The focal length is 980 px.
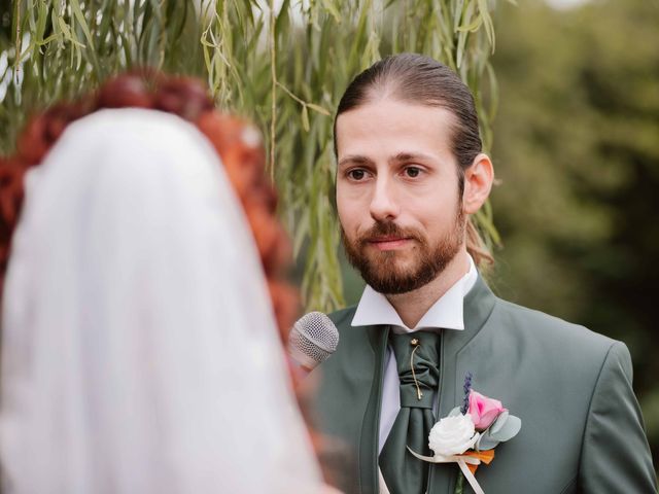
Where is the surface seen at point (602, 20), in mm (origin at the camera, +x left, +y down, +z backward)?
(-4460, -3704, -16031)

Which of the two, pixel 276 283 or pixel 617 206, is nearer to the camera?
pixel 276 283

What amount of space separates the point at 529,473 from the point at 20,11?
1.84m

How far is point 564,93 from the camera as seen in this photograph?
1612 cm

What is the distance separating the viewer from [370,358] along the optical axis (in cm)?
266

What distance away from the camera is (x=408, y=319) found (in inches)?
105

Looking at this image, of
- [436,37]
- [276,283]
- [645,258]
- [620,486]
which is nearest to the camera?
[276,283]

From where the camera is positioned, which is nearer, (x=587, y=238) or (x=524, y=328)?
(x=524, y=328)

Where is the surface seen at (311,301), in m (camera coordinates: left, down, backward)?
(0.06, 0.19, -3.54)

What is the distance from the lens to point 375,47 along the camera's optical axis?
312 cm

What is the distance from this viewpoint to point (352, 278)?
1144cm

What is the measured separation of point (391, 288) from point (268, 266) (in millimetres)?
1007

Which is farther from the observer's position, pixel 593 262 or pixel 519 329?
pixel 593 262

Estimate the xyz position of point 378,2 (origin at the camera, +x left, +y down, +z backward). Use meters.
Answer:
(-0.16, -0.82, -3.30)

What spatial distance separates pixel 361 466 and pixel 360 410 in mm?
169

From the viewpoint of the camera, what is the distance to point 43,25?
2.64 m

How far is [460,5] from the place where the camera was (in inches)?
124

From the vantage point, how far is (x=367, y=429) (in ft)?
8.25

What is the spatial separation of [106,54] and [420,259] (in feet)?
4.52

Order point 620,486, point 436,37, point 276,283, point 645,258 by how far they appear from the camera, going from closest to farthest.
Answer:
1. point 276,283
2. point 620,486
3. point 436,37
4. point 645,258

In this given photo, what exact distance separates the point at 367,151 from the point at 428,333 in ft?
1.68

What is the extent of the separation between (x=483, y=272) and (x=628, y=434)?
92cm

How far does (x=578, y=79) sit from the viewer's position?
16.1 meters
